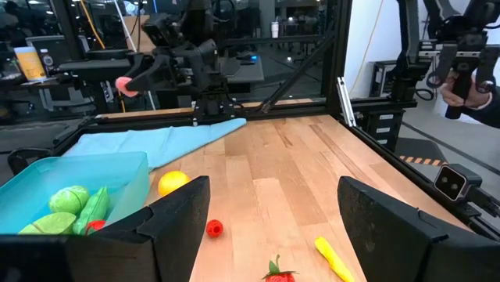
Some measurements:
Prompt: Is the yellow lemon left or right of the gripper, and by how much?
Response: 13.7 cm to the left.

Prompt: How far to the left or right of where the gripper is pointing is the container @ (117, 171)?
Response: 25.3 cm to the left.

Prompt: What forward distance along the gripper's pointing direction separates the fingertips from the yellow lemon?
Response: 26.7 cm.

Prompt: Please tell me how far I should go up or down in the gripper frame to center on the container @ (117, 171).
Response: 14.4 cm down.

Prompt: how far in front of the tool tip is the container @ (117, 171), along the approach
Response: 30.9 cm.

